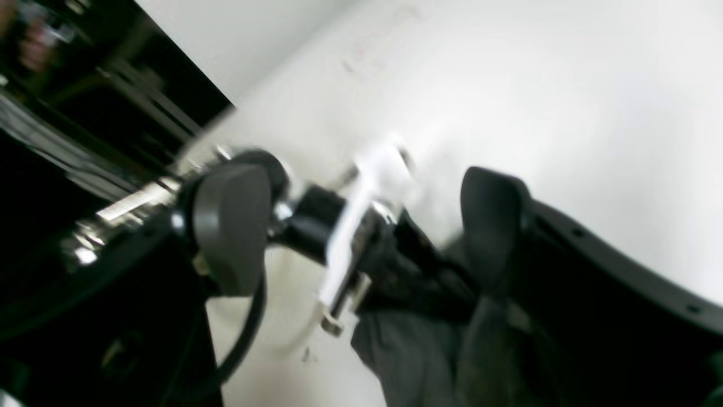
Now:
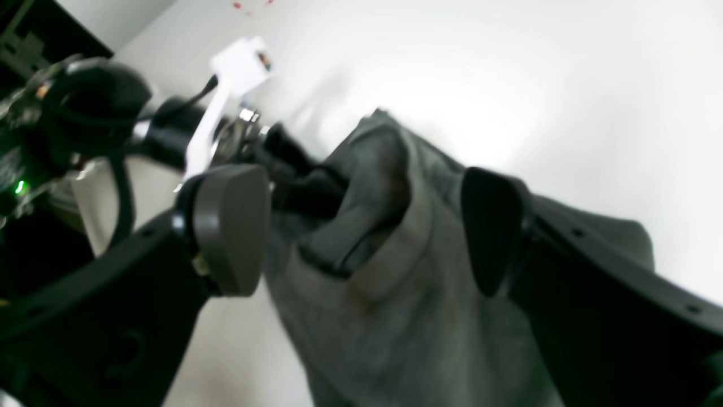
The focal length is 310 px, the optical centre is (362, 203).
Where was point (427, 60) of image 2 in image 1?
[565, 141]
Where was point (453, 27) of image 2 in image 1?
[595, 105]
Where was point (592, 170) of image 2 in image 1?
out of view
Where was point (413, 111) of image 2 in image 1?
[552, 198]
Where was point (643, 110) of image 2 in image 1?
out of view
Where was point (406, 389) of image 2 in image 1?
out of view
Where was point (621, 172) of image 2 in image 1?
out of view
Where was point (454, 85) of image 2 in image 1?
[604, 174]
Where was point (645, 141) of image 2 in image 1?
out of view
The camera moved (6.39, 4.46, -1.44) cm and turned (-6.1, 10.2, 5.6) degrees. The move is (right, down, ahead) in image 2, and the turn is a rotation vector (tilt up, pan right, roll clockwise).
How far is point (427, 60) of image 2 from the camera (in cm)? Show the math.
In image 1: (565, 141)
Lens distortion: small
With the camera's turn undone = (565, 141) rotated by (6.1, -10.2, -5.6) degrees = (490, 97)
Parallax in x = 490 - 427 = 63 px
Pixels from centre = 490 - 362 = 128 px
Depth = (focal length · move right - pixels from centre · move ahead) / parallax = (310 · 6.39 - 128 · (-1.44)) / 63 = (1980.9 - (-184.32)) / 63 = 2165.22 / 63 = 34.4 cm
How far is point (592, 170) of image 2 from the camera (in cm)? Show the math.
In image 1: out of view, so can't triangulate
Depth by eye ≈ 23.9 cm
